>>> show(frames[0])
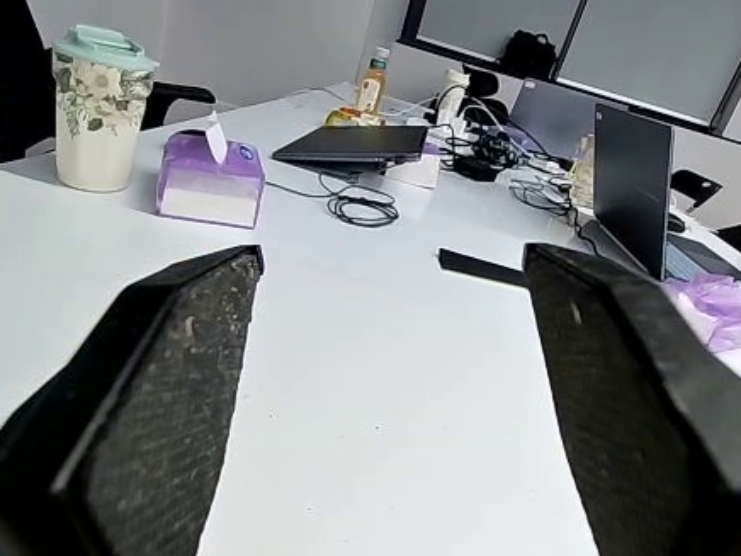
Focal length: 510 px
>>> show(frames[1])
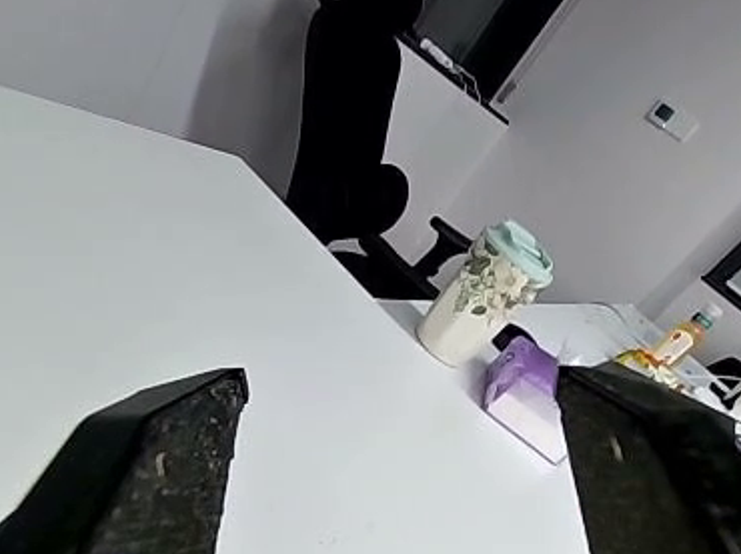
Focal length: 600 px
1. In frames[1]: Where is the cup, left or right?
Right.
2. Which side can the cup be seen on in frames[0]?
Left.
